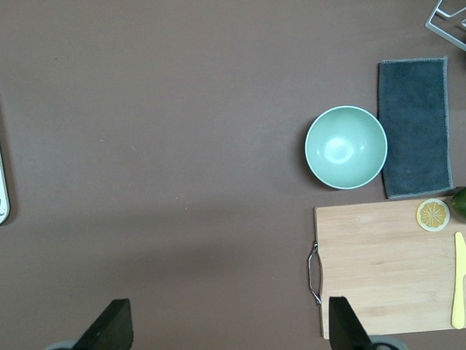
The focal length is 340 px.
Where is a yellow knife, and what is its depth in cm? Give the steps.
Location: (462, 257)
Opposite edges: (458, 328), (462, 234)
Span in the image = sqrt((462 - 458)**2 + (328 - 234)**2) = 94 px
Real span ~ 16.8 cm
Distance = focal length * real span / span in the image = 340 * 16.8 / 94 = 60.8 cm
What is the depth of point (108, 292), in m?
0.589
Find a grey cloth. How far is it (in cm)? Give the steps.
Location: (411, 84)
Opposite edges: (411, 60), (418, 195)
Span in the image = sqrt((418 - 411)**2 + (195 - 60)**2) = 135 px
Real span ~ 23.6 cm
Distance = focal length * real span / span in the image = 340 * 23.6 / 135 = 59.4 cm
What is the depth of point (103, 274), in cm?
58.8
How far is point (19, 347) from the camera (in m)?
0.589
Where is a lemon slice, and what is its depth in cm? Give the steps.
Location: (433, 211)
Opposite edges: (417, 214), (449, 214)
Span in the image = 449 - 417 = 32 px
Real span ~ 5.8 cm
Distance = focal length * real span / span in the image = 340 * 5.8 / 32 = 61.6 cm
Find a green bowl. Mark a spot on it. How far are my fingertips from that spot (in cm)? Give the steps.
Where the fingertips would meet: pixel (231, 302), depth ~ 16.4 cm
Green bowl: pixel (346, 144), depth ~ 57.7 cm
Forward = object depth - fingertip depth = 57.7 - 16.4 = 41.3 cm
Right of the fingertips ~ 17.2 cm
Down from the fingertips ~ -12.2 cm
Total distance = sqrt(forward**2 + right**2 + down**2) = sqrt(41.3**2 + 17.2**2 + (-12.2)**2) = 46.4 cm
